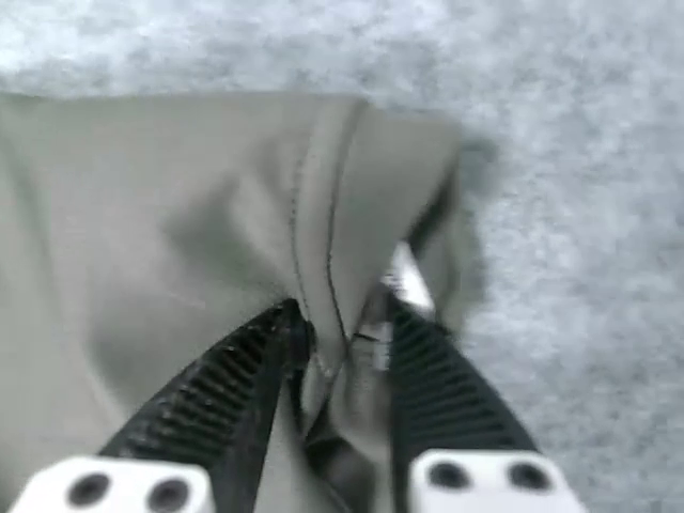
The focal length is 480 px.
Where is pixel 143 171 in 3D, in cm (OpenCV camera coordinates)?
(-4.8, -2.0, 12.2)

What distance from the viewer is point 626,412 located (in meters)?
0.126

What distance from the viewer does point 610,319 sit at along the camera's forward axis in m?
0.118

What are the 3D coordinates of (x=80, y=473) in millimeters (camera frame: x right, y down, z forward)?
(-39, 34, 74)

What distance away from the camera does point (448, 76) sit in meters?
0.103

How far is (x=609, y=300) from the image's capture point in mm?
117

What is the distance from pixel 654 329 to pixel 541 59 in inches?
2.76

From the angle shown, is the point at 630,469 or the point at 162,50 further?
the point at 630,469

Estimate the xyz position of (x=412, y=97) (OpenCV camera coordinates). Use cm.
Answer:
(1.7, -3.3, 10.6)

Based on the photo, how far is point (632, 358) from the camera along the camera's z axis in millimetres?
121

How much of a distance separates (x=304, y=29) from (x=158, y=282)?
0.073m

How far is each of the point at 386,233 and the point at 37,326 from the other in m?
0.100

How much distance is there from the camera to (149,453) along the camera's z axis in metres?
0.081

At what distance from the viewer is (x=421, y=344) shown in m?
0.110

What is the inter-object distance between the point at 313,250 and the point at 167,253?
0.127ft

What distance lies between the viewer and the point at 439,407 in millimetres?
92

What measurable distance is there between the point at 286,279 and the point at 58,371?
72mm

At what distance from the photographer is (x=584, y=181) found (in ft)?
0.355

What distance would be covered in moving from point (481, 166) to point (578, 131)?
0.021 m
